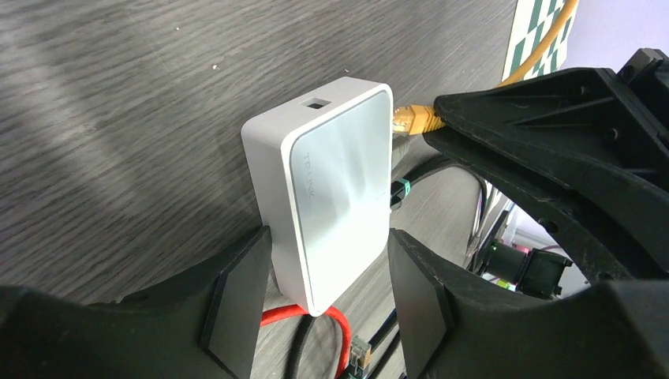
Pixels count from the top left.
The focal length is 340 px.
1. Depth check: which is nearer the camera, pixel [130, 55] or pixel [399, 73]?
Pixel [130, 55]
2. distance from camera to pixel [349, 29]? No need to be exact.
0.15 m
3. Compare pixel [465, 340] with pixel [53, 192]: which one is closer to the camera?
Pixel [465, 340]
4. Measure pixel [145, 234] to pixel [53, 192], straight line. No need to be exact.
0.03 m
5. Estimate the distance between the camera and pixel [145, 234]. No need to be exact.
0.11 m
